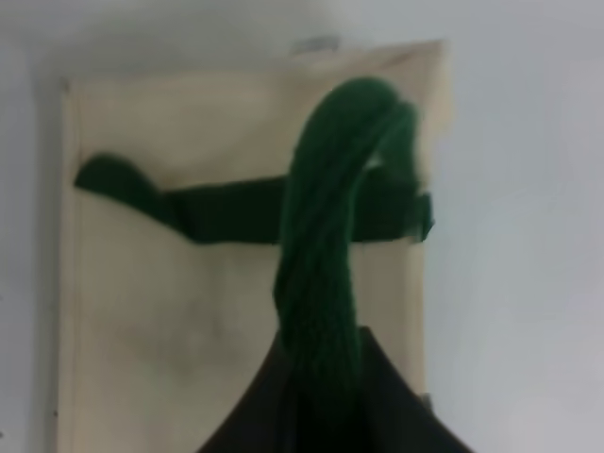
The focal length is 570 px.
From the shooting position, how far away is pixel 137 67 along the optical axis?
1.272 ft

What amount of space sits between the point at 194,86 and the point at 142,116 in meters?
0.039

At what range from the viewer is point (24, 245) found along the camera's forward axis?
371 millimetres

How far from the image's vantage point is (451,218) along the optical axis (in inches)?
15.66

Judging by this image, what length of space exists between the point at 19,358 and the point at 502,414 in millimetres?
321

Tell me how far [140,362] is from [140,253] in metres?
0.069

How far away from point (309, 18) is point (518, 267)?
0.226 meters

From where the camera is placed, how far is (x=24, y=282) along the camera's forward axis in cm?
36.9

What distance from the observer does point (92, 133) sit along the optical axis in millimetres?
372

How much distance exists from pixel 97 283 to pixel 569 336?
1.069 ft

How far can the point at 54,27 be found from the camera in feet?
1.265

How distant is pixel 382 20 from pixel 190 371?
266mm

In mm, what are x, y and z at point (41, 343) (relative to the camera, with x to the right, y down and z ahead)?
(-164, 76, 367)

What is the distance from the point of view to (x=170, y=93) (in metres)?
0.376

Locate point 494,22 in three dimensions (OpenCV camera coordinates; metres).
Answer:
(0.135, -0.140, 0.403)

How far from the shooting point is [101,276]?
0.367 meters

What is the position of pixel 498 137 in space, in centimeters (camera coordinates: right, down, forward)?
(13.7, -6.0, 40.1)

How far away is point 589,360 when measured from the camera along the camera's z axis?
1.356 ft
